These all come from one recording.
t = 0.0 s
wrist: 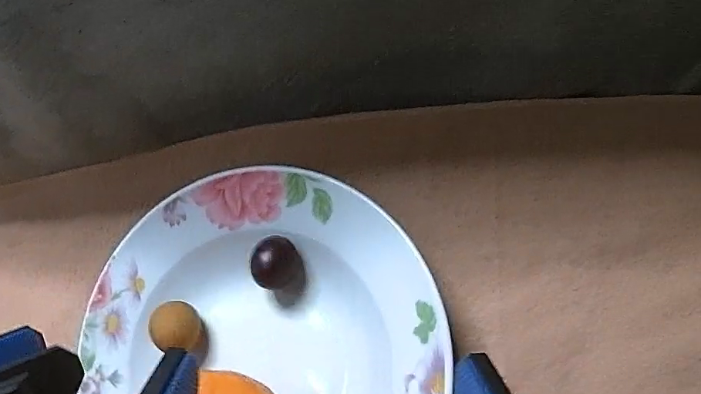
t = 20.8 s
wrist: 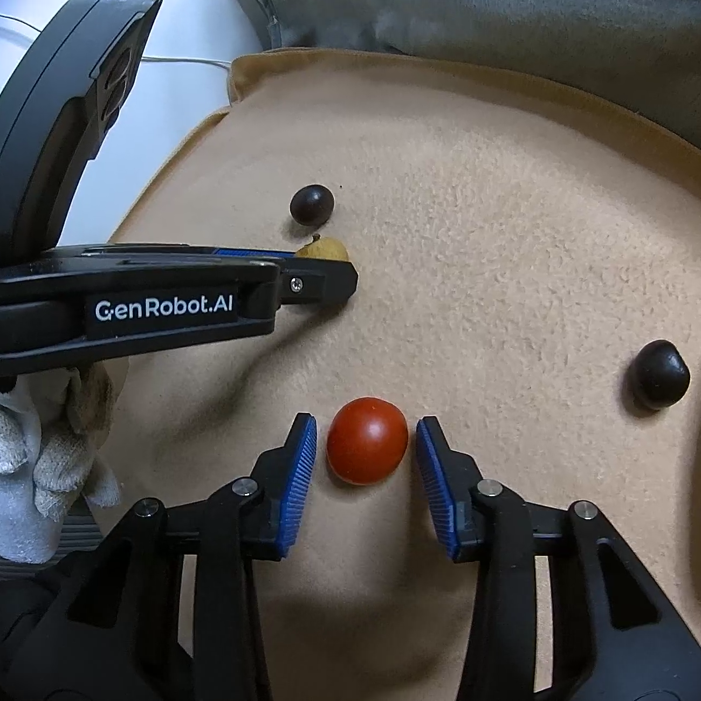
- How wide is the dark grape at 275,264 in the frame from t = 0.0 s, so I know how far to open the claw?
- 2.4 cm
